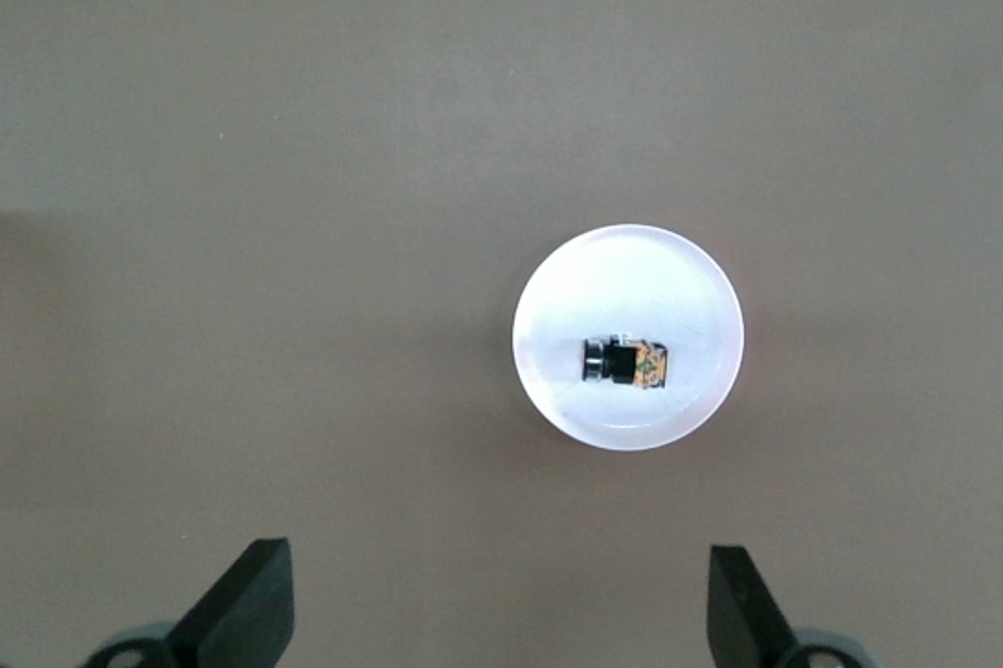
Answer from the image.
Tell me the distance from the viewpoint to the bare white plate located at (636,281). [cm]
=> 57.9
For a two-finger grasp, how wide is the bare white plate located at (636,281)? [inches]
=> 7.3
